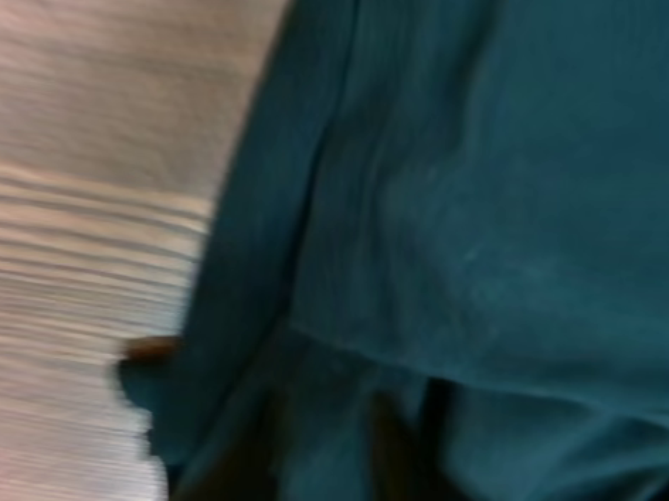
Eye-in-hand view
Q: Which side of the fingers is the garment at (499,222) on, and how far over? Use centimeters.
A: From here, 5.5 cm right.
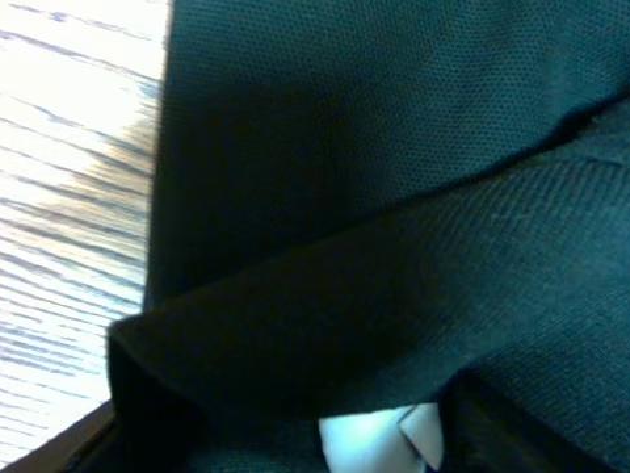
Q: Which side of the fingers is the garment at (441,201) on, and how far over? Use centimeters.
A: From here, 2.7 cm right.
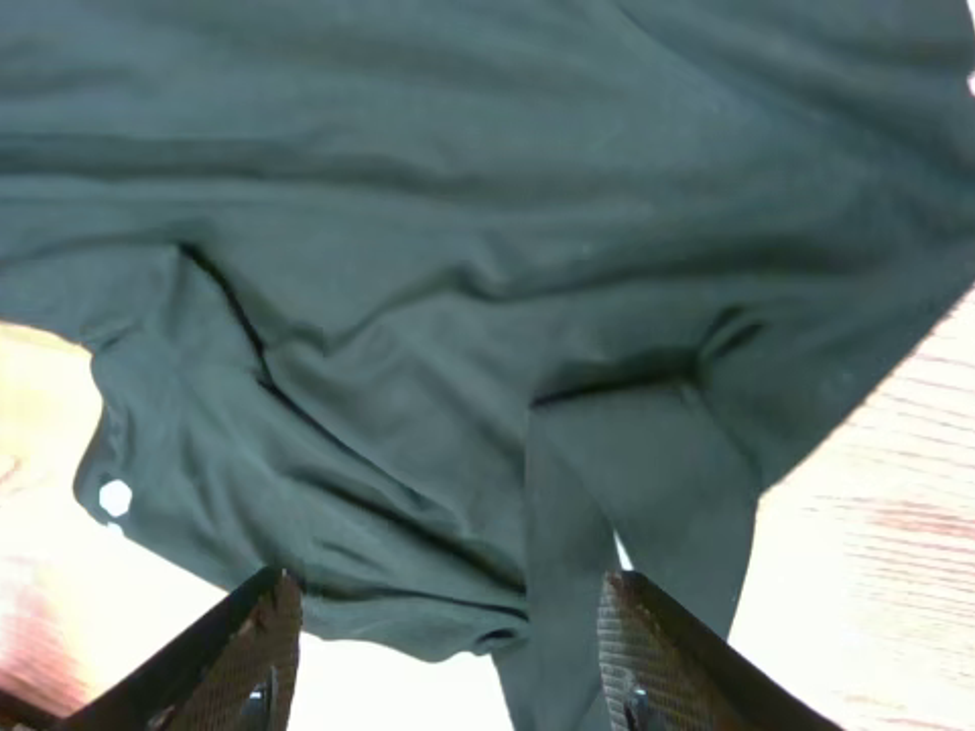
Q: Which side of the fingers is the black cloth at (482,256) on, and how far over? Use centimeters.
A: From here, 1.4 cm right.
